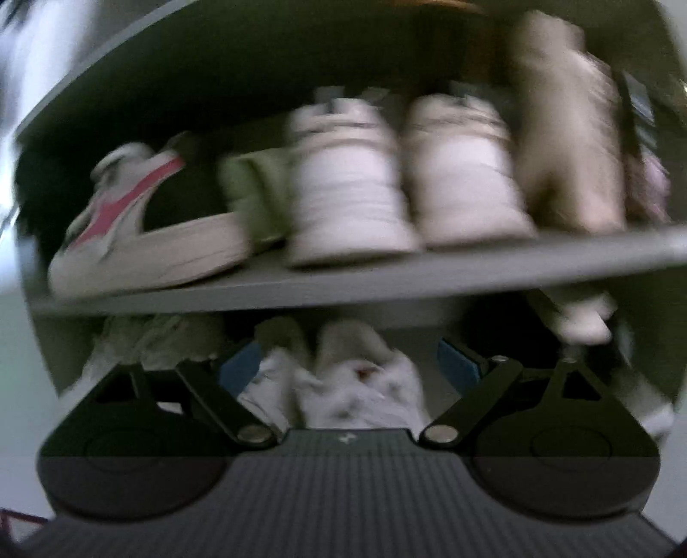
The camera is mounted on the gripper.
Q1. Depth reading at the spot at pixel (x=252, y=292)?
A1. approximately 0.226 meters

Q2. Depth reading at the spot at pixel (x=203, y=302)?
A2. approximately 0.237 meters

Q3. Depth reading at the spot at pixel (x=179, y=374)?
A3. approximately 0.077 meters

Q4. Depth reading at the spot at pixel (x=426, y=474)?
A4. approximately 0.047 meters

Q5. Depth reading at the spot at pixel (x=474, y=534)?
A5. approximately 0.034 meters

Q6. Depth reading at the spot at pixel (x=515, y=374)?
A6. approximately 0.079 meters

